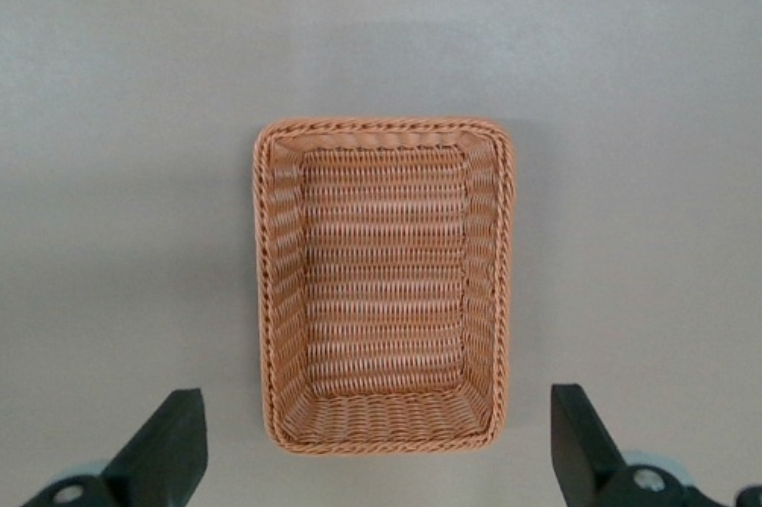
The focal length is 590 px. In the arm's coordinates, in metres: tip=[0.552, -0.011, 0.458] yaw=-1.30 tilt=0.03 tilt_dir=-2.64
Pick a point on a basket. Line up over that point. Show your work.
Basket: pixel (381, 131)
Spot straight below the gripper: (401, 180)
Gap right in the image ≈ -0.016 m
Gap up in the image ≈ 0.053 m
Image right, in the arm's axes = (cos(yaw), sin(yaw)) = (cos(-1.30), sin(-1.30)) = (0.267, -0.964)
Image up, in the arm's axes = (-sin(yaw), cos(yaw)) = (0.964, 0.267)
Move = gap right × image right + gap up × image up = -0.016 × (0.267, -0.964) + 0.053 × (0.964, 0.267) = (0.047, 0.030) m
Goal = tip + move = (0.552, -0.011) + (0.047, 0.030) = (0.599, 0.019) m
Length of the move = √(0.047² + 0.030²) = 0.056 m
Lined up already (within 0.02 m)? 0.056 ≥ 0.02, so no
